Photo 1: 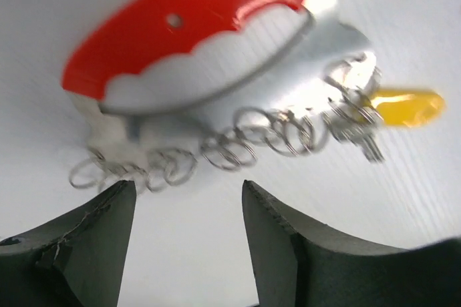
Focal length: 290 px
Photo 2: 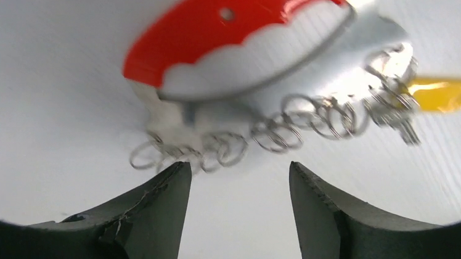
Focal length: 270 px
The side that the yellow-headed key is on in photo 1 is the right.
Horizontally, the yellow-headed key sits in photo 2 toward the right.
